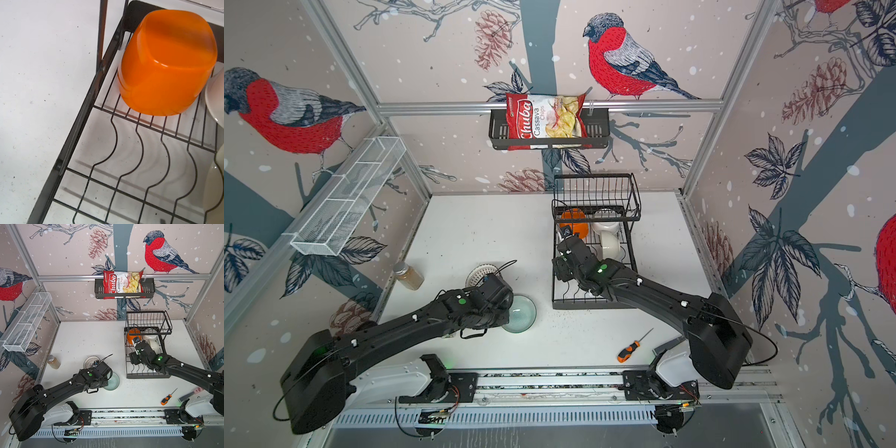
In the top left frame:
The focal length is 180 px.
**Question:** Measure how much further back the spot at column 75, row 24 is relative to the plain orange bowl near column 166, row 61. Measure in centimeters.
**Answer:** 14.8

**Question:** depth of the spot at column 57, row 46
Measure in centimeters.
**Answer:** 32.9

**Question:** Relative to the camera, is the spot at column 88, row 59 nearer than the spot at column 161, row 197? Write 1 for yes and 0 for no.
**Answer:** 0

